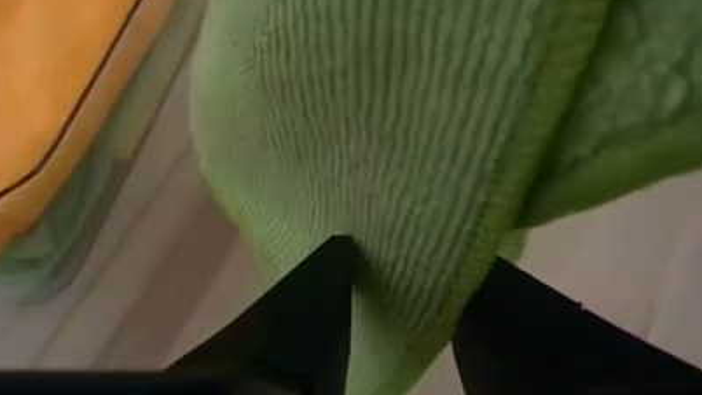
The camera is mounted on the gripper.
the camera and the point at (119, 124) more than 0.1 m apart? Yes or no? Yes
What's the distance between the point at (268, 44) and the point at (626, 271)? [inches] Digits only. 10.3
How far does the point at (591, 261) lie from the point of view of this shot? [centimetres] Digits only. 30.0
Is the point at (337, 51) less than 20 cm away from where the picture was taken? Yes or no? Yes
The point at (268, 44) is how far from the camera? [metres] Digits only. 0.106
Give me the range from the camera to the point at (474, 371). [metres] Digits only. 0.093
